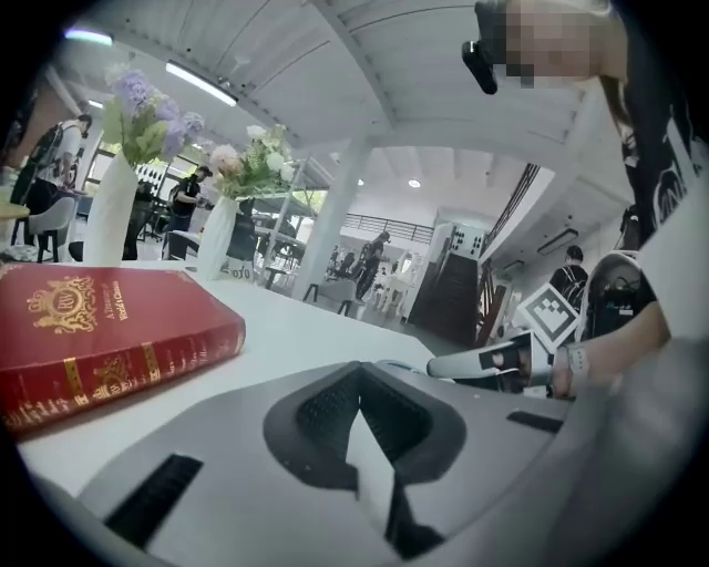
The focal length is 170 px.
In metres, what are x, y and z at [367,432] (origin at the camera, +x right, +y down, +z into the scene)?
(0.011, 0.150, 0.133)

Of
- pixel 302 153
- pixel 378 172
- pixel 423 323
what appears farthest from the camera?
pixel 378 172

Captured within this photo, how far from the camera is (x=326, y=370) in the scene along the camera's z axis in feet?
0.281

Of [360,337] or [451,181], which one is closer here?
[360,337]

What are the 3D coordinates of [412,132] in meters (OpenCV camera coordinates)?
(0.677, -1.792, 1.543)

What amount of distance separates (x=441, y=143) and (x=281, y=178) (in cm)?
213.4

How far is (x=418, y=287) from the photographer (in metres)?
3.233

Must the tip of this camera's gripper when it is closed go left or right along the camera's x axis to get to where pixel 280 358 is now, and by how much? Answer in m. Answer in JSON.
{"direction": "left", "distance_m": 0.110}

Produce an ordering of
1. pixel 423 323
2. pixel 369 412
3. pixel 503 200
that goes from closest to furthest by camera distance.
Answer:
pixel 369 412, pixel 423 323, pixel 503 200

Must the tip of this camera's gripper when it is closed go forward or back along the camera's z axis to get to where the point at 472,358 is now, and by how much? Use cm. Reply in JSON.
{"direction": "forward", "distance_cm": 4.5}

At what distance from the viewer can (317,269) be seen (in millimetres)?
1925

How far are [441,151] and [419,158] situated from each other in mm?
998

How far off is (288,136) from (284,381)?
12.091 feet

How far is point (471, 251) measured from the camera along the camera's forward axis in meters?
7.489

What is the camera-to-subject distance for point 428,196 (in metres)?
6.875

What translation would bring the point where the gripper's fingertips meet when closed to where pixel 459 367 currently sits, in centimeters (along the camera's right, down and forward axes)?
(10.8, 4.3, 4.9)

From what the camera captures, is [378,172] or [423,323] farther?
[378,172]

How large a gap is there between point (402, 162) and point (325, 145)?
5.581 meters

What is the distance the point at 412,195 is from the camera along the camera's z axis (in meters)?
7.068

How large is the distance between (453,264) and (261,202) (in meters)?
6.507

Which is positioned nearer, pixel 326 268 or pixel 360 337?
pixel 360 337

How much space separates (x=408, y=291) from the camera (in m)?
3.598

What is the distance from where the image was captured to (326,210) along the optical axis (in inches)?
73.85

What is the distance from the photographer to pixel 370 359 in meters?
0.300

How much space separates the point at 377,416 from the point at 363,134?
2.674 m

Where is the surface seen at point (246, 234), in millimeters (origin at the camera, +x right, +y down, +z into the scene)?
(-1076, -470, 1441)

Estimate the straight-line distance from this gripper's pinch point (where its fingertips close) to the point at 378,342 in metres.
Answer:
0.310
